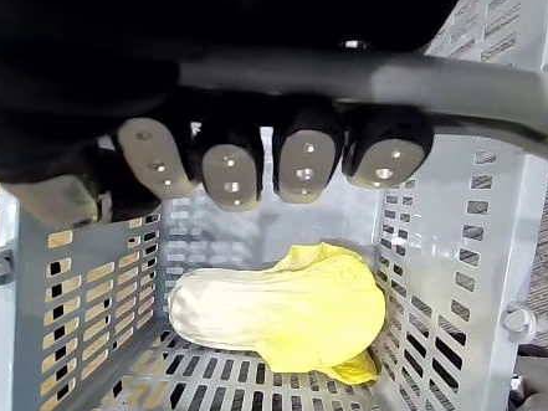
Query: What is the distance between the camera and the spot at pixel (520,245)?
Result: 5.8 in
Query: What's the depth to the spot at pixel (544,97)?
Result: 2.7 in
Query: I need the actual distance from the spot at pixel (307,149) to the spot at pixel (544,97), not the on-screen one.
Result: 1.6 in
